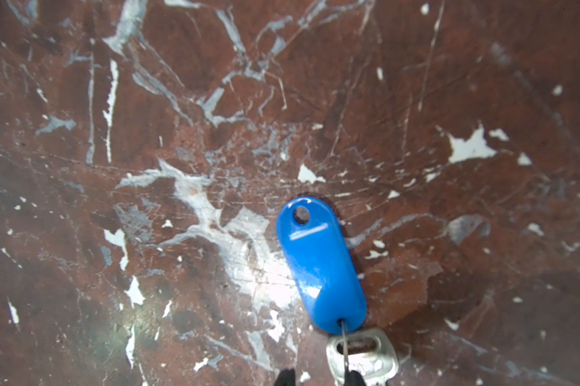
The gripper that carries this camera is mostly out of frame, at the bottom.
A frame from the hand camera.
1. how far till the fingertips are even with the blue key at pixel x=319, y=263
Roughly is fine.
2 centimetres
